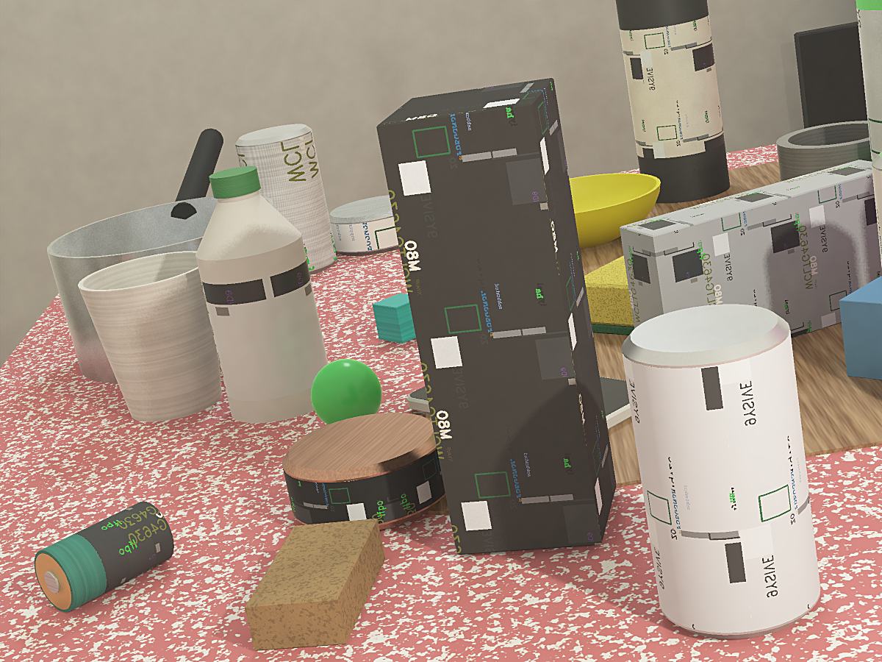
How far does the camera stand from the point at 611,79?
12.184 ft

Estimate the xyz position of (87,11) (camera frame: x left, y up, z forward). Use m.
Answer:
(0.788, 0.711, 3.501)

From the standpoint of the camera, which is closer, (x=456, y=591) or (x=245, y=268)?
(x=456, y=591)

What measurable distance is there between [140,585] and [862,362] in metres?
0.408

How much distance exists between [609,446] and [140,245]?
582mm

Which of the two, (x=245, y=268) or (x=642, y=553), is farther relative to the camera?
(x=245, y=268)

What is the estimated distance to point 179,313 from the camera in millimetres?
1004

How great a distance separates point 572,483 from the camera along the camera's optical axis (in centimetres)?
72.0

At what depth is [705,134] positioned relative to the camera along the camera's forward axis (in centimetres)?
133.5

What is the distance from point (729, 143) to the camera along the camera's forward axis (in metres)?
3.797

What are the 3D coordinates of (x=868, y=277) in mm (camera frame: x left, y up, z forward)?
(-264, 33, 971)

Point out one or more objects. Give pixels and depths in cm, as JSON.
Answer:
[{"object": "can", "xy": [292, 185], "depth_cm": 131.7}, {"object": "box", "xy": [501, 315], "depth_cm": 70.1}]

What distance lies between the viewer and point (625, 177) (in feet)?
4.323

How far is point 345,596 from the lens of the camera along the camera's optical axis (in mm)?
687

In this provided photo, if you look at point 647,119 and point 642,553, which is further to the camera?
point 647,119

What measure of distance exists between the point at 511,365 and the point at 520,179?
85 millimetres

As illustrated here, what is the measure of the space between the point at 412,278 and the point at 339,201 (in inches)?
118.56

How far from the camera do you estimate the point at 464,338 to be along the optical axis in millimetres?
708
